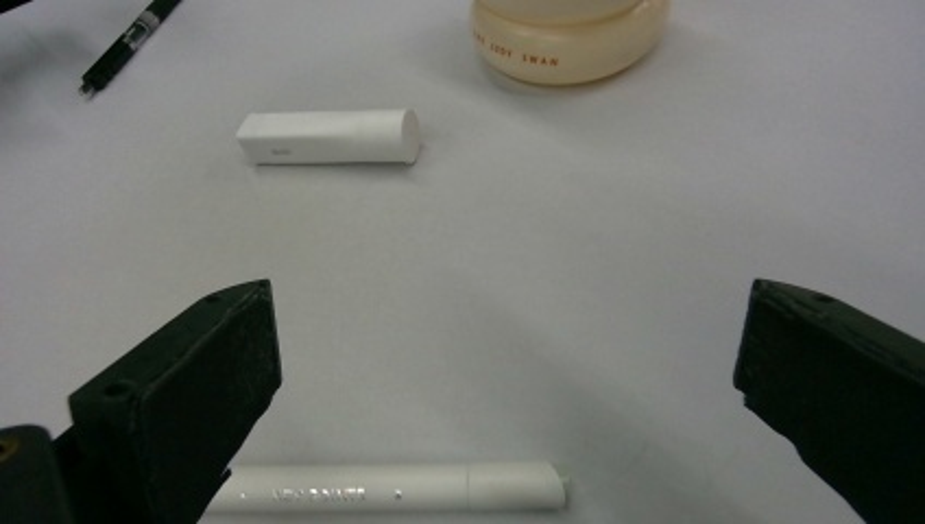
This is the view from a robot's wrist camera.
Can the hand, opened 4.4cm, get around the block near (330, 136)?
yes

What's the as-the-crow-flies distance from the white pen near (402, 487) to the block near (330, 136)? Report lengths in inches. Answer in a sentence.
The white pen near (402, 487) and the block near (330, 136) sit about 6.1in from each other.

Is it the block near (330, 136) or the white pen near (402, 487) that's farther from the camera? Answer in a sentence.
Comparing the block near (330, 136) with the white pen near (402, 487), the object at greater depth is the block.

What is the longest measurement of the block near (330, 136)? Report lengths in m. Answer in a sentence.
The length of the block near (330, 136) is about 0.091m.

